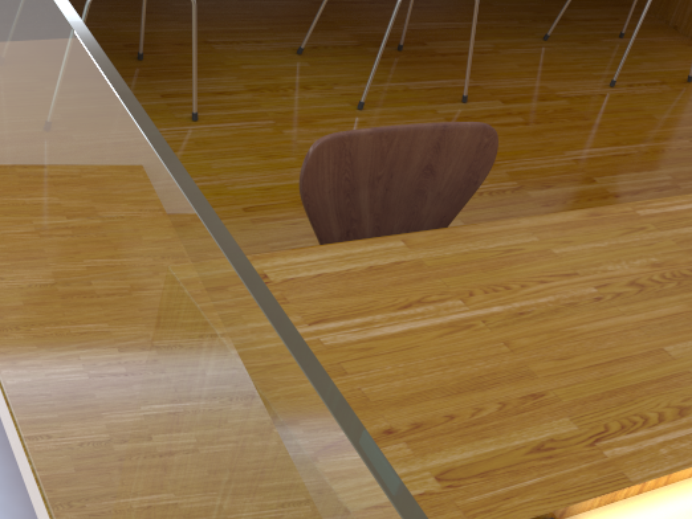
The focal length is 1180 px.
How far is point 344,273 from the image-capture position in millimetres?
1636

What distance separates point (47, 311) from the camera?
6.13ft

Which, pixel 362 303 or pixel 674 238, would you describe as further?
pixel 674 238

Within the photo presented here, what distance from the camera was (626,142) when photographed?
3802mm

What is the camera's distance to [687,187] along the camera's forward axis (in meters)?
3.63

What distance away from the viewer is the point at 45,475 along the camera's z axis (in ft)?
6.34

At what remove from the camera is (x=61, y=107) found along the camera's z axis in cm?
174

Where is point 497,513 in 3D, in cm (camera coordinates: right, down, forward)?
(17, 28, 132)

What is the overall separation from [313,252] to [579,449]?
17.8 inches

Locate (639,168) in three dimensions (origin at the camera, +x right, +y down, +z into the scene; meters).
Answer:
(0.89, -0.28, 3.66)

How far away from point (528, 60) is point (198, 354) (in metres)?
3.04

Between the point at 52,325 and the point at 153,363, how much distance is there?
42 cm

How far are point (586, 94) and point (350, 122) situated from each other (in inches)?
40.8

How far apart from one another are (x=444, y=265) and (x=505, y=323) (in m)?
0.14

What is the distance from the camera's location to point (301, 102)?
344 cm

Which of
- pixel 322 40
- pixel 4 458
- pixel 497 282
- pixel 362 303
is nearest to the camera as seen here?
pixel 362 303

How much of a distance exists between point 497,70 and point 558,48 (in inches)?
17.4

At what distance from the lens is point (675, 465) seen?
1.48 meters

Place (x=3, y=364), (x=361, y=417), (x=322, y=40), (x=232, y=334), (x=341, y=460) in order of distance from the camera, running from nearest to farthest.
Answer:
(x=341, y=460) → (x=232, y=334) → (x=361, y=417) → (x=3, y=364) → (x=322, y=40)

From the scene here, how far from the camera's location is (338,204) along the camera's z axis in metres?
1.85

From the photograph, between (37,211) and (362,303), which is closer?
(362,303)

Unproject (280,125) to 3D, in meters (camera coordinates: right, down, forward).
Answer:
(-0.18, -0.38, 3.29)

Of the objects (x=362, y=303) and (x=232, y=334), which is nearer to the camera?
(x=232, y=334)
